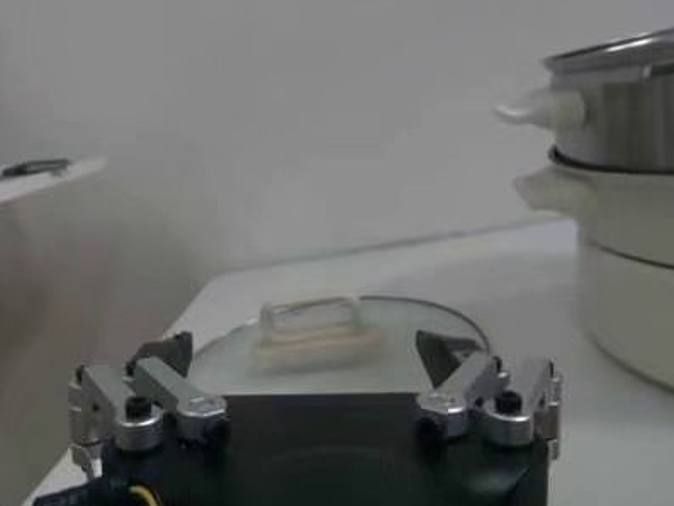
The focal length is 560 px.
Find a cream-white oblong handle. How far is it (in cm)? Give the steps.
Location: (549, 109)
Opposite edges: (494, 109), (584, 109)
Size in pixels = 584 − 494 = 90 px
True size ≈ 5.9 cm
Distance from the camera = focal length × true size ÷ size in pixels = 560 × 5.9 ÷ 90 = 36.7 cm
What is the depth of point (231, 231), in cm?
83.2
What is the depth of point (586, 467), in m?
0.313
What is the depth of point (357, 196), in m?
0.788
